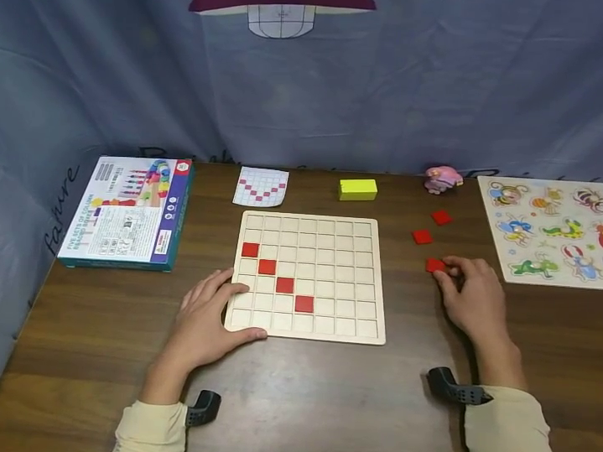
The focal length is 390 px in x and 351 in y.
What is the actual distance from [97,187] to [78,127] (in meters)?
0.115

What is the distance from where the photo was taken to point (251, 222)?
658 millimetres

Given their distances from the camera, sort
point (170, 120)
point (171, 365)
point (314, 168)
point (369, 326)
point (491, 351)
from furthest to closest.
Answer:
point (314, 168)
point (170, 120)
point (369, 326)
point (491, 351)
point (171, 365)

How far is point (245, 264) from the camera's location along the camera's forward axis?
0.612m

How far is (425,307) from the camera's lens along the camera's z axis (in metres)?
0.595

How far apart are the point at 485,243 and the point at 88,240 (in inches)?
24.64

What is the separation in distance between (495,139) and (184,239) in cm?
53.0

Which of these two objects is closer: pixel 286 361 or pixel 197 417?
pixel 197 417

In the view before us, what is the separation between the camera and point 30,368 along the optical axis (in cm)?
50.9

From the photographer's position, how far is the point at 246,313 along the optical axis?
0.570 meters

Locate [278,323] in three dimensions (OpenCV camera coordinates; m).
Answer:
(-0.034, 0.154, 0.568)

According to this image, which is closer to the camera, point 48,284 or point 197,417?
point 197,417

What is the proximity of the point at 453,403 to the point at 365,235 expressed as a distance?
10.88 inches

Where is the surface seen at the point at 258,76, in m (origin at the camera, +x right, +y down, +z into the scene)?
(-0.058, -0.225, 0.521)

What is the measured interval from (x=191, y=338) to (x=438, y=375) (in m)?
0.316

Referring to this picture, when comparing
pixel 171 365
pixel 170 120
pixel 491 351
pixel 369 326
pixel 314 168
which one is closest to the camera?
pixel 171 365

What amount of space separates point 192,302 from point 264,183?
274 millimetres

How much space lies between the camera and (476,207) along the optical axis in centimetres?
70.4

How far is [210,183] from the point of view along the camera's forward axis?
706mm

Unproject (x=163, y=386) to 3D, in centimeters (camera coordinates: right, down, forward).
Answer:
(-16.2, 20.8, 45.8)

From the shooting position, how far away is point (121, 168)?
66.0 cm

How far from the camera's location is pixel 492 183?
0.735 m

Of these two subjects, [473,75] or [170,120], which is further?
[170,120]
